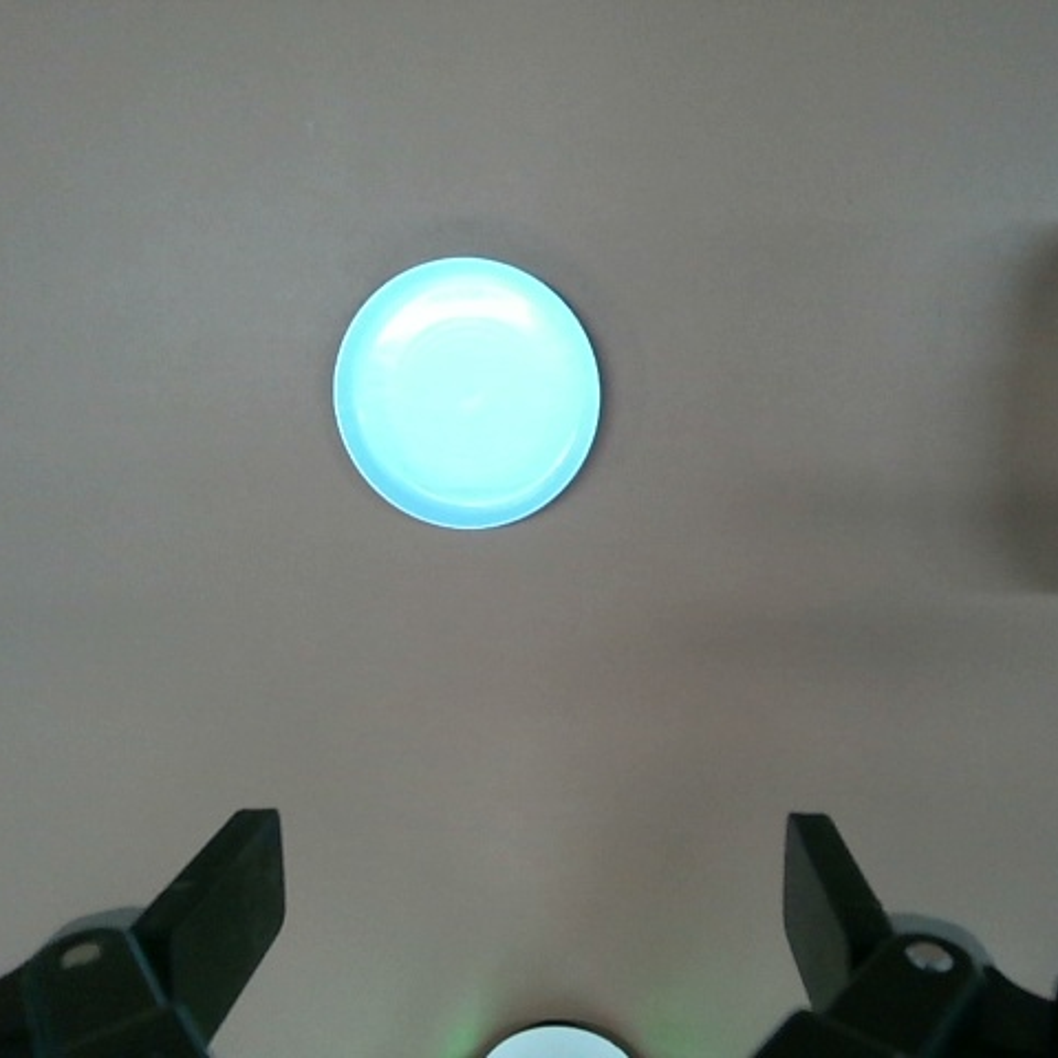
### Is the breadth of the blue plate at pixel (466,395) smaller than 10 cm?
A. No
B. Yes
A

